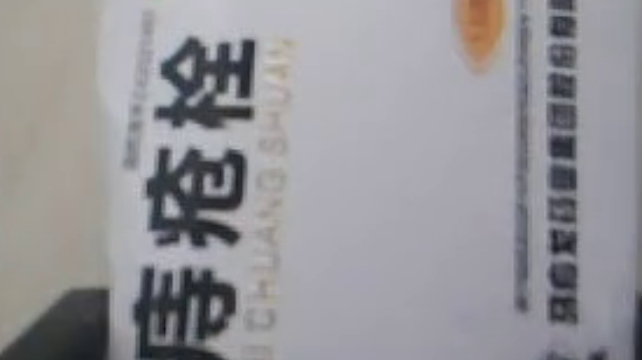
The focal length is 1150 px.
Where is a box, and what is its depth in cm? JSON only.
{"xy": [367, 68], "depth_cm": 10.7}
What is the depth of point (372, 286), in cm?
10.2
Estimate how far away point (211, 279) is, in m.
0.103
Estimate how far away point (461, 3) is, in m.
0.108
